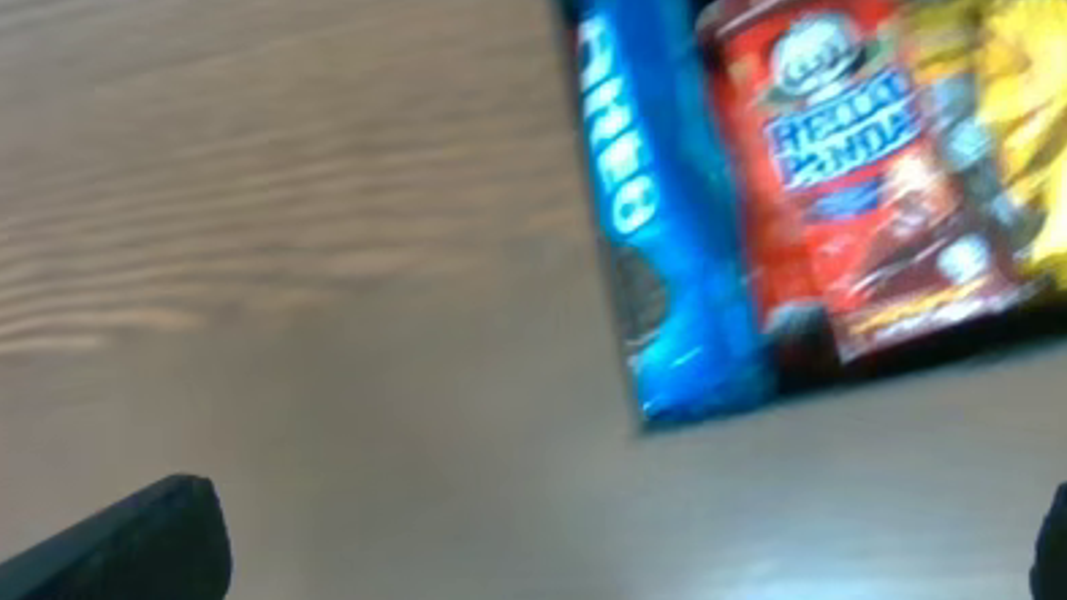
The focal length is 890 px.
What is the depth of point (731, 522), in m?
0.38
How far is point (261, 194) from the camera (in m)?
0.45
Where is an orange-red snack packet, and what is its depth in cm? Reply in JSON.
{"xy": [867, 218], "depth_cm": 31.0}
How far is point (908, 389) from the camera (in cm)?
37.1
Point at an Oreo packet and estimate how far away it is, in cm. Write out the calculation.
Position in the image: (661, 169)
Edges: (593, 184), (723, 158)
Span in the image = √((723 − 593)² + (184 − 158)²) = 133 px
Real span ≈ 4.9 cm
Distance = focal length × real span / span in the image = 890 × 4.9 / 133 = 32.8 cm
